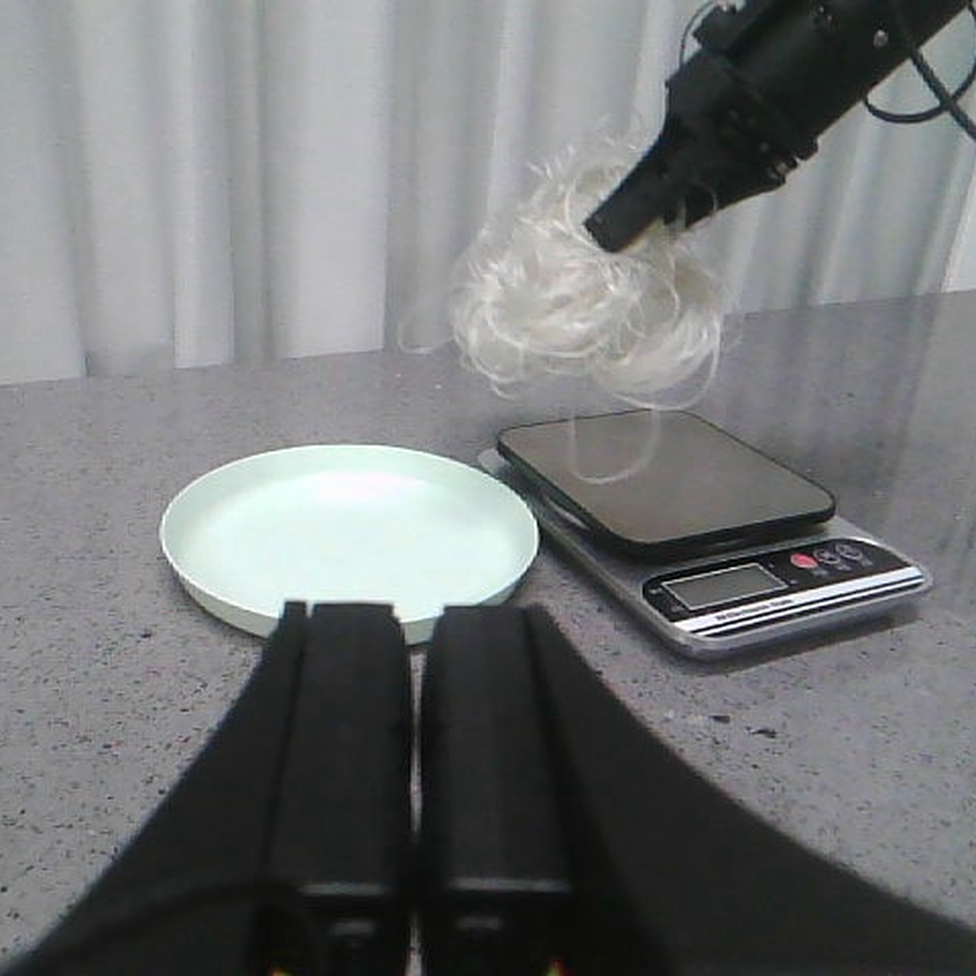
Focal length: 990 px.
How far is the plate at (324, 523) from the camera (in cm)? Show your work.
Real span ~ 18.1 cm
Edge pixels: (161, 531), (536, 552)
Span in pixels = sqrt((536 - 161)**2 + (552 - 531)**2) = 376 px
Distance from the camera = focal length * real span / span in pixels = 990 * 18.1 / 376 = 47.7 cm
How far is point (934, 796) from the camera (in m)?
0.36
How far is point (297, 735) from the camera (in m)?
0.09
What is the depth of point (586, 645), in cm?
43.5
